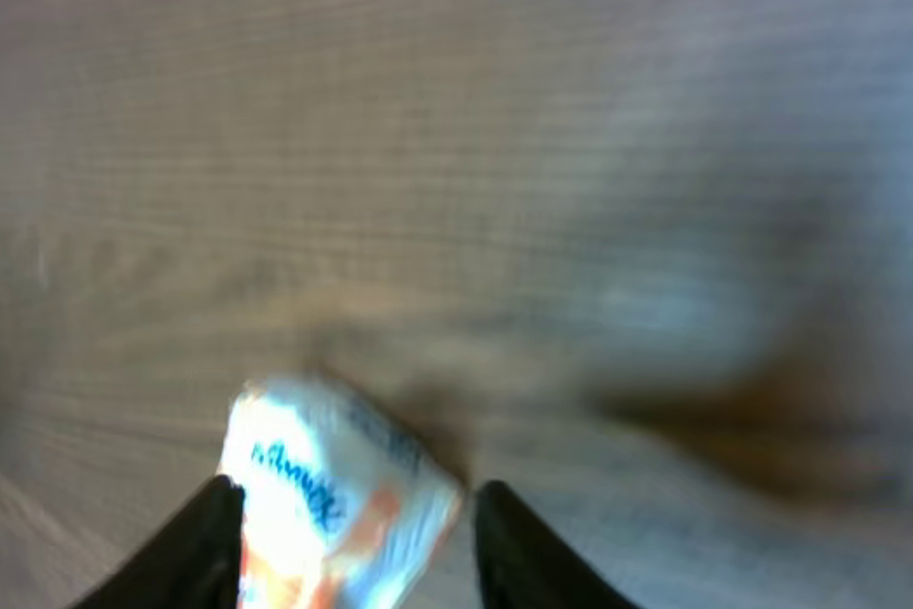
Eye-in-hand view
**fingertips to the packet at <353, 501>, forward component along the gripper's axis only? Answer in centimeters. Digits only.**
1.9

